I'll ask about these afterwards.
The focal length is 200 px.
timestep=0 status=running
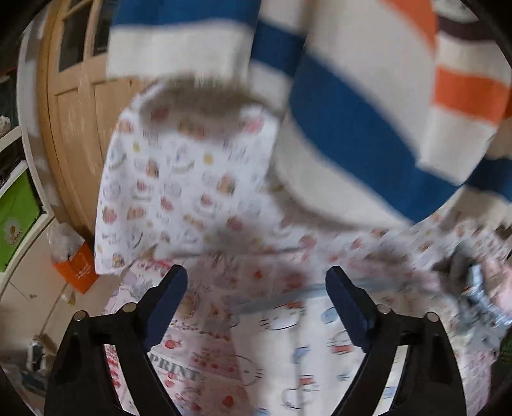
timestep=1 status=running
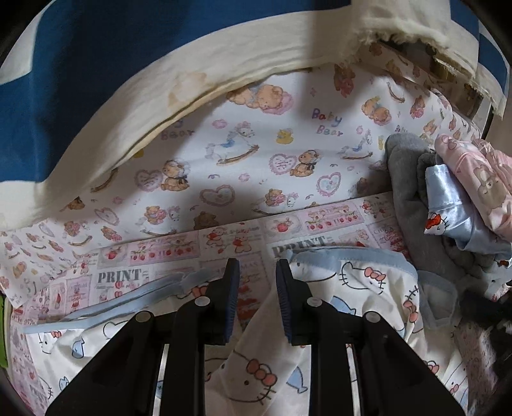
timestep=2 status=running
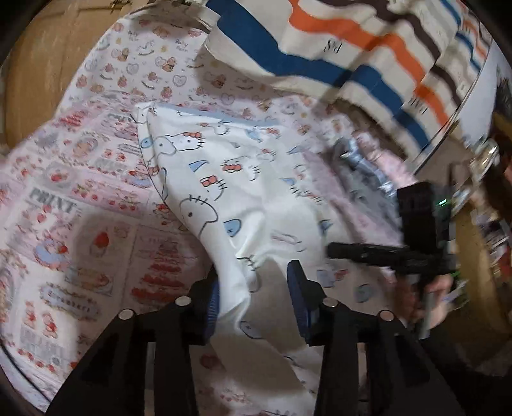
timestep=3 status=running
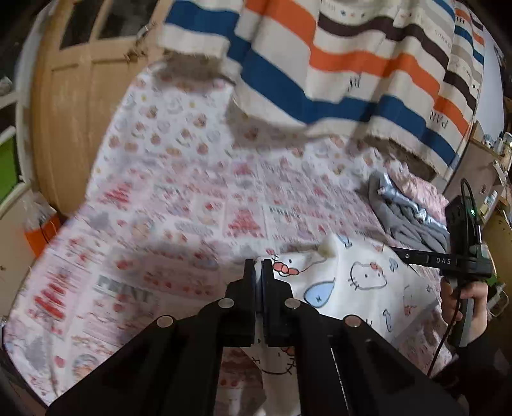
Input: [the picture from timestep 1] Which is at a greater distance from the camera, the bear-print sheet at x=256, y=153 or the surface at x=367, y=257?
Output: bear-print sheet at x=256, y=153
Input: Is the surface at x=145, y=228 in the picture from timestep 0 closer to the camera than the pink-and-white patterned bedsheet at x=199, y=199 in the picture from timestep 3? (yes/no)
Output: no
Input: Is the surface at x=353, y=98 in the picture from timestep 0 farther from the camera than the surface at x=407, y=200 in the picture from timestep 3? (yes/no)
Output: no
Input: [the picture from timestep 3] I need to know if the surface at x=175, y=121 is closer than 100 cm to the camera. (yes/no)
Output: yes
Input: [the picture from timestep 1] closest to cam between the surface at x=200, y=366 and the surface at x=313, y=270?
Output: surface at x=200, y=366
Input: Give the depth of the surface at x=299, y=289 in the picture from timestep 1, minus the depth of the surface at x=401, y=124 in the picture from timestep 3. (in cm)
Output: -28
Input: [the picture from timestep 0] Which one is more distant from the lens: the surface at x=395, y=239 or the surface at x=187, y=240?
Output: surface at x=187, y=240
